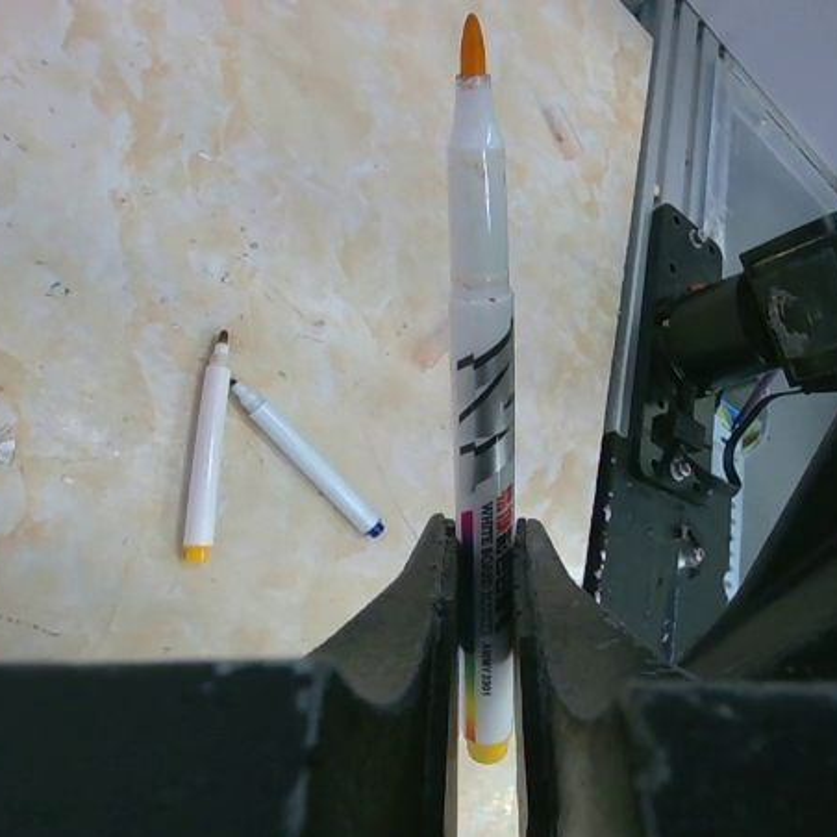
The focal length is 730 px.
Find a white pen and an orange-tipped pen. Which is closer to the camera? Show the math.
White pen: at (262, 412), depth: about 27.7 cm
Orange-tipped pen: at (471, 36), depth: about 9.2 cm
Comparison: 9.2 < 27.7
Answer: orange-tipped pen
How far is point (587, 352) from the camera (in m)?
0.421
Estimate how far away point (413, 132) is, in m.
0.365
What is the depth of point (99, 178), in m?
0.260
